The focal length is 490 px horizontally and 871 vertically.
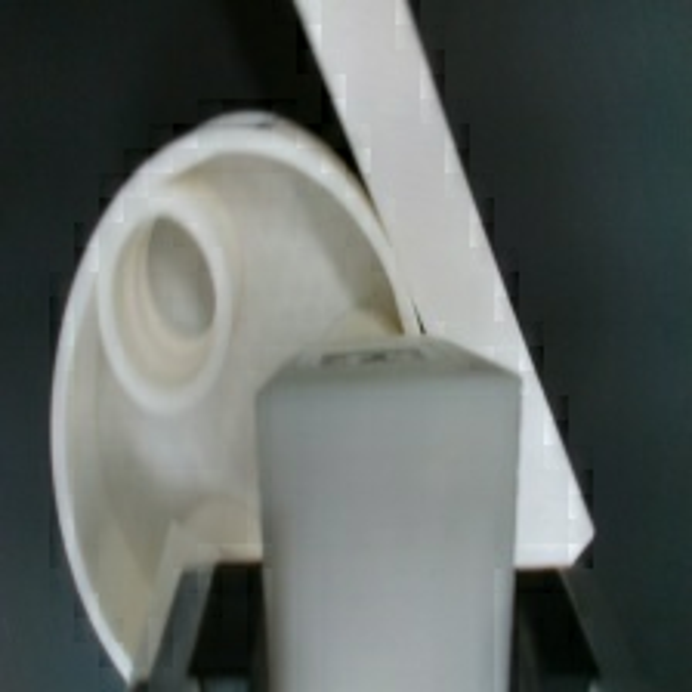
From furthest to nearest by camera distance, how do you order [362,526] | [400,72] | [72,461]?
1. [72,461]
2. [400,72]
3. [362,526]

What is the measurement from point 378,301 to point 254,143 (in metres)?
0.046

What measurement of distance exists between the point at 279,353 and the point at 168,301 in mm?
35

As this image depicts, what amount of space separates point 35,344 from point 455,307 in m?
0.128

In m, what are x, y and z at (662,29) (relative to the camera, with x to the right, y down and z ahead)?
(0.096, -0.054, 0.149)

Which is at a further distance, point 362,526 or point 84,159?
point 84,159

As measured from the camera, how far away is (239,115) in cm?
14.0

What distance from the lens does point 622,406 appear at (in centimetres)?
17.2

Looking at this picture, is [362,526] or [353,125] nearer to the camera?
[362,526]

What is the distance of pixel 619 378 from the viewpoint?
0.170m

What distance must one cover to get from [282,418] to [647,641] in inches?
7.21

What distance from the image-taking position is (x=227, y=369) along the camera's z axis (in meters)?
0.153

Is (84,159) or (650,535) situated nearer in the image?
(84,159)

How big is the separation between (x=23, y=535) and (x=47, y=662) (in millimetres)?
29

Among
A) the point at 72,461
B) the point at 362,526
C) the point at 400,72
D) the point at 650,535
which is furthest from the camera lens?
the point at 650,535

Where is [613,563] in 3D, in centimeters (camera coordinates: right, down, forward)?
(9.8, 4.7, 18.3)

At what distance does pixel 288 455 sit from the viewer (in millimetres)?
73

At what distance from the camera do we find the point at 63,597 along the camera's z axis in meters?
0.168

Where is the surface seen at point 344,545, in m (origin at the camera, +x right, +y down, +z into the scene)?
(-0.001, 0.017, 0.074)

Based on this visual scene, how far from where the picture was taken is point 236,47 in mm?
141

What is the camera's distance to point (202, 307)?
0.149m

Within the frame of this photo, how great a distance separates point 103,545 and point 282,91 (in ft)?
0.306

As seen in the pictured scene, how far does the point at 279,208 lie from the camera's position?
142 millimetres
